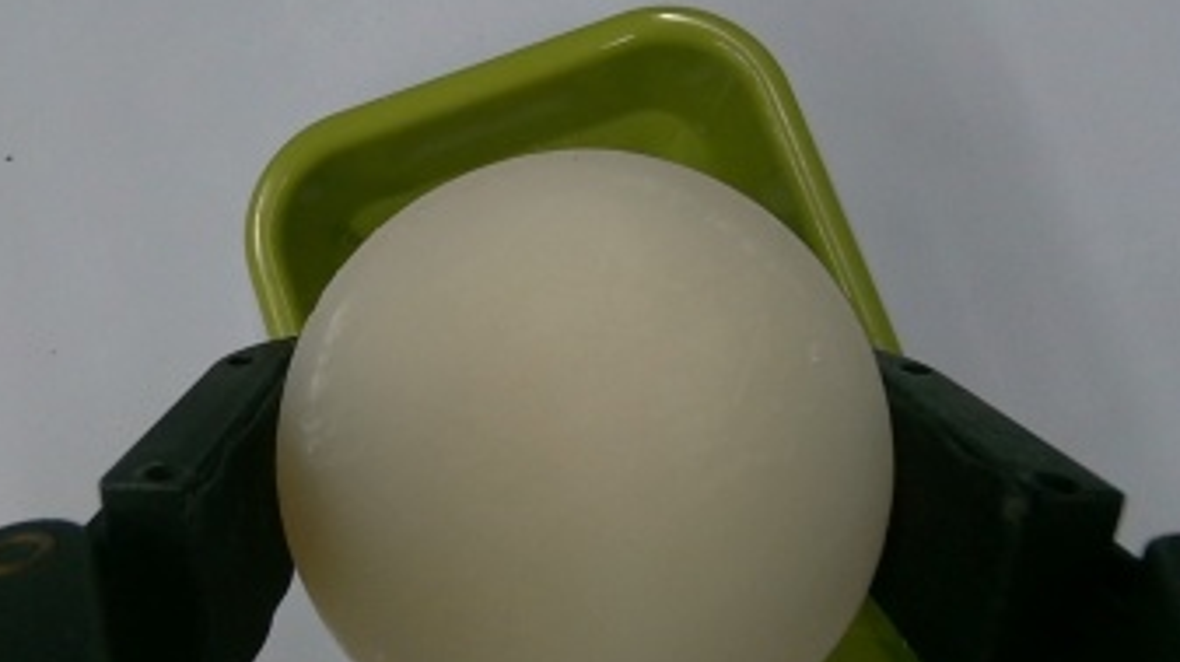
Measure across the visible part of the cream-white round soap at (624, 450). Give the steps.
Physical span ≈ 6.1 cm
Endpoints: (281, 450), (887, 450)
Span in pixels = 887 − 281 = 606 px
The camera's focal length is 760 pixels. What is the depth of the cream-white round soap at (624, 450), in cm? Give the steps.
Depth = focal length × physical span / span in pixels = 760 × 6.1 / 606 = 7.7 cm
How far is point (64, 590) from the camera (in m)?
0.06
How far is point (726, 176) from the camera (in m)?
0.14
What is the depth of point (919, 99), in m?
0.16
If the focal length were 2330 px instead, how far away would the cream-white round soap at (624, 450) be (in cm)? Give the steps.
Depth = focal length × physical span / span in pixels = 2330 × 6.1 / 606 = 23.5 cm
